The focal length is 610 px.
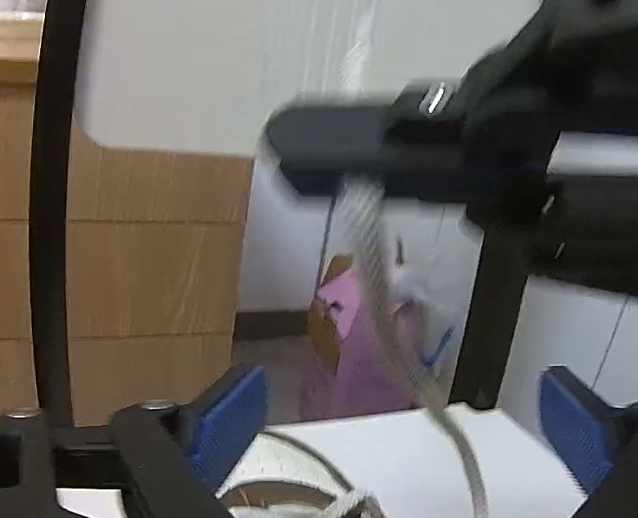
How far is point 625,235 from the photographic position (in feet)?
0.405

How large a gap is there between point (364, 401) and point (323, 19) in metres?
0.679

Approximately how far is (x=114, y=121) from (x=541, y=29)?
0.893ft

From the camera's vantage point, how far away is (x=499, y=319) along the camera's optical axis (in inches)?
17.66

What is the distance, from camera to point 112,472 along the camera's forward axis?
0.301 ft

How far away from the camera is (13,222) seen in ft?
1.962

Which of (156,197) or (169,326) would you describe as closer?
(156,197)

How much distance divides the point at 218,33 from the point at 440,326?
2.051ft

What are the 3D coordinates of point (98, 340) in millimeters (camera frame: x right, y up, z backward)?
(-262, -97, -691)

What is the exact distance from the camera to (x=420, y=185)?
0.394 ft

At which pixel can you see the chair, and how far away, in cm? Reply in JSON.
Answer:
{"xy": [516, 452], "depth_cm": 41.2}

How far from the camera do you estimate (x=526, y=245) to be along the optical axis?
134mm

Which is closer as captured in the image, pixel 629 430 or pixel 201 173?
pixel 629 430

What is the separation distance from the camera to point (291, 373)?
120.3cm

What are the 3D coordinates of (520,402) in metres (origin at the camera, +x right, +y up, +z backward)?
(0.256, -0.188, -0.750)

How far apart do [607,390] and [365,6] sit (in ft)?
1.639

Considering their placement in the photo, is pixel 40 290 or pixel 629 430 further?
pixel 40 290

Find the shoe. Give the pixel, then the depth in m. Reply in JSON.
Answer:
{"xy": [303, 493], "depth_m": 0.254}

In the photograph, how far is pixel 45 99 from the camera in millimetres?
293
